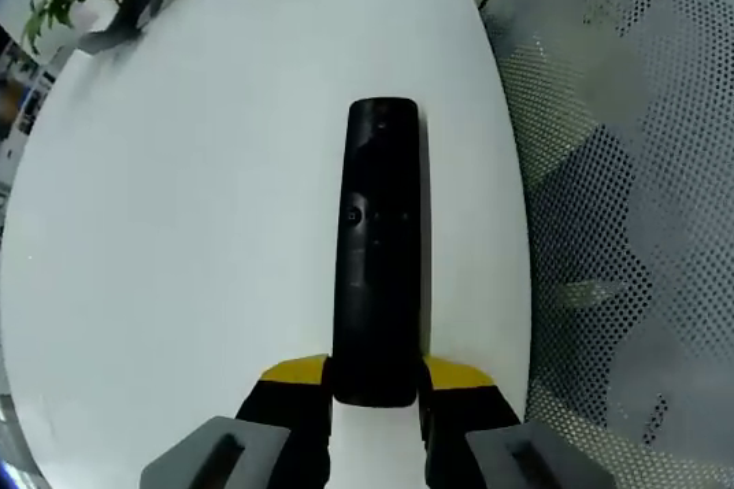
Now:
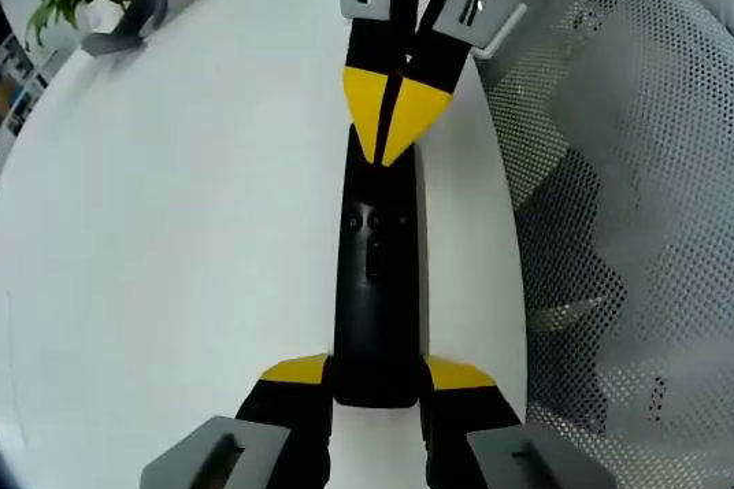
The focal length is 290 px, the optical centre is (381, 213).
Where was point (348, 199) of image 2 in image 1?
[346, 189]
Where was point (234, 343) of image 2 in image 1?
[242, 337]
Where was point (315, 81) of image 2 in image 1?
[314, 62]
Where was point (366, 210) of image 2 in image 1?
[363, 203]
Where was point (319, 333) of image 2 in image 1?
[322, 331]
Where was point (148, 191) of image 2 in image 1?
[154, 187]
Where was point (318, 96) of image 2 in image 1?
[317, 78]
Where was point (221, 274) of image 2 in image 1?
[226, 270]
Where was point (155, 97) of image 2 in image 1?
[156, 90]
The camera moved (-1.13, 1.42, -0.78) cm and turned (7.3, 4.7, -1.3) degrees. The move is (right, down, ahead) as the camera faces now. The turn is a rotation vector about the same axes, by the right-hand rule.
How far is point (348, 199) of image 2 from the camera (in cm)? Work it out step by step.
Same point in image 1: (346, 189)
Lens distortion: small
Corrected for the turn = (346, 189) rotated by (-7.3, -4.7, 1.3) degrees = (322, 225)
Disparity in x = 322 - 348 = -26 px
Pixels from centre = 322 - 381 = -59 px
Depth = (focal length · move right - pixels from centre · move ahead) / disparity = (290 · (-1.13) - (-59) · (-0.78)) / (-26) = (-327.7 - 46.02) / (-26) = -373.72 / (-26) = 14.4 cm
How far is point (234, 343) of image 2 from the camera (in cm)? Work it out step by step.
Same point in image 1: (242, 337)
Lens distortion: too large to triangulate
Depth by eye ≈ 12.7 cm
